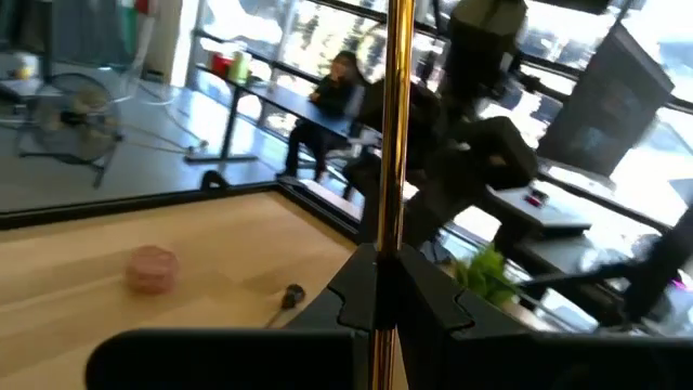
[request] Report the depth value at pixel 116,137.
[reply] 2.31 m.
[request] Which is closer: pixel 540,250, pixel 331,140?
[reply] Pixel 540,250.
[request] Please verify whether the lens is less than 1.3 m from pixel 205,222.
[reply] Yes.
[request] What's the z-distance of pixel 520,204 from the camera?
[reply] 1.03 m.
[request] Work out how far pixel 242,26 is from the camera's viewpoint.
[reply] 4.57 m.
[request] Please report the distance between the lens and pixel 103,113.
[reply] 2.32 m.
[request] Pixel 540,250 is how far from pixel 331,140?
[reply] 2.30 m.
